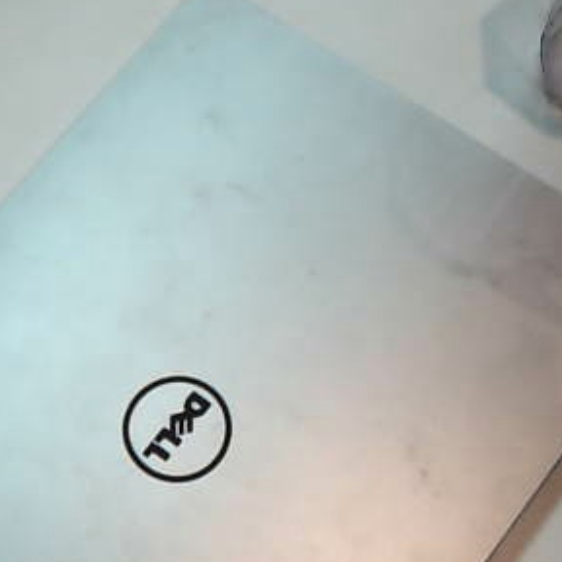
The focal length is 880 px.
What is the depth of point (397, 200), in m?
0.34
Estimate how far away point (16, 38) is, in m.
0.40
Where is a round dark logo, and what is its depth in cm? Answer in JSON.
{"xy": [176, 424], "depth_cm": 32.4}
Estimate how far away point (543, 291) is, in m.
0.33
